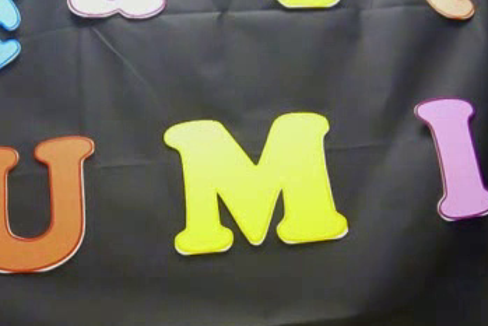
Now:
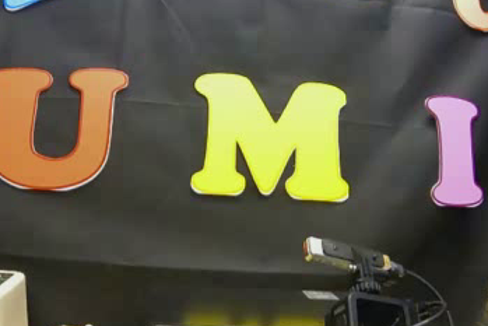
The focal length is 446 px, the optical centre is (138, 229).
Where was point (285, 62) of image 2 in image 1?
[257, 95]
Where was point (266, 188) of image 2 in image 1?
[256, 237]
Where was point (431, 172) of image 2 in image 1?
[434, 186]
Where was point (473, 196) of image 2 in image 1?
[484, 203]
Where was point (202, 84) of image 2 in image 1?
[171, 137]
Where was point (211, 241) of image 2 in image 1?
[208, 301]
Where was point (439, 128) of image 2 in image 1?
[435, 135]
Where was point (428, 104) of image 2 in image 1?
[418, 112]
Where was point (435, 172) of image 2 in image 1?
[439, 185]
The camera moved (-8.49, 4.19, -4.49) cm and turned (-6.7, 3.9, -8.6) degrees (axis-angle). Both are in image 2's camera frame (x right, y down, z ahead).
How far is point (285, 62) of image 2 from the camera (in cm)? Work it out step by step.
Same point in image 1: (257, 95)
Lens distortion: too large to triangulate
Estimated depth: about 86.0 cm
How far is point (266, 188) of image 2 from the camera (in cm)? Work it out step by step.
Same point in image 1: (256, 237)
Lens distortion: too large to triangulate
Estimated depth: about 84.6 cm
